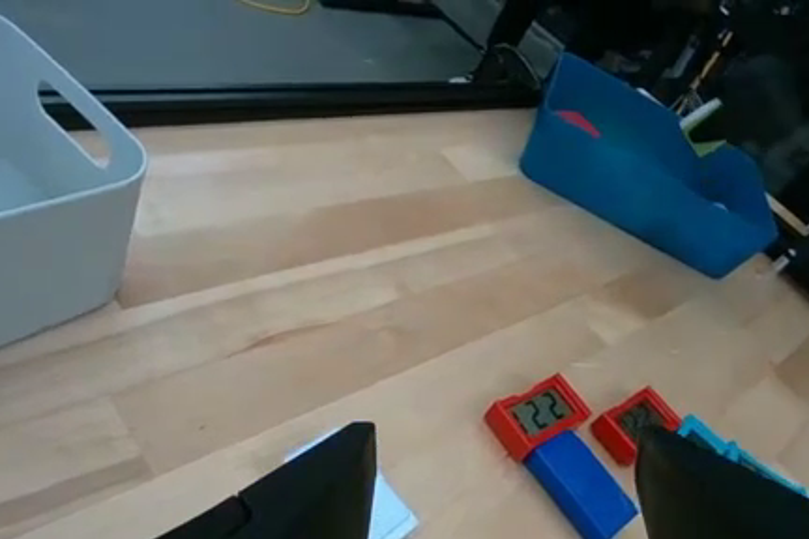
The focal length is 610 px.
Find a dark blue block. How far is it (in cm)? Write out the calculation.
Pixel: (564, 466)
Endpoints: (546, 442), (616, 532)
Span in the image = √((616 - 546)² + (532 - 442)²) = 114 px
Real span ≈ 6.2 cm
Depth = focal length × real span / span in the image = 610 × 6.2 / 114 = 33.2 cm
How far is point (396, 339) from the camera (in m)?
0.38
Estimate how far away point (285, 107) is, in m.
0.48
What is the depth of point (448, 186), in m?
0.52
